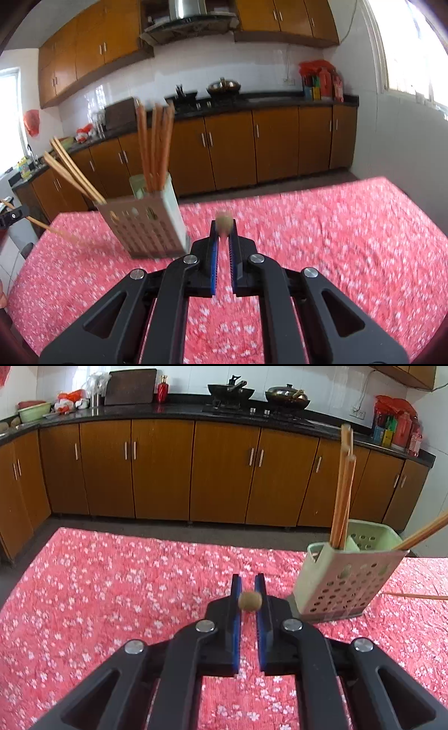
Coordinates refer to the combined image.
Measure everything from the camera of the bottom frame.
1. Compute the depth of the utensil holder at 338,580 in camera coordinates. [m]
0.253 m
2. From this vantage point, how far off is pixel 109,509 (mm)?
1463 mm
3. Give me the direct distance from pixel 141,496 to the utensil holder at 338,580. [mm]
1407 mm
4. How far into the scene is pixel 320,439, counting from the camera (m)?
1.214 m
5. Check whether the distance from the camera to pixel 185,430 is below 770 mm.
no
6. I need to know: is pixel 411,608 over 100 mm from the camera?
yes
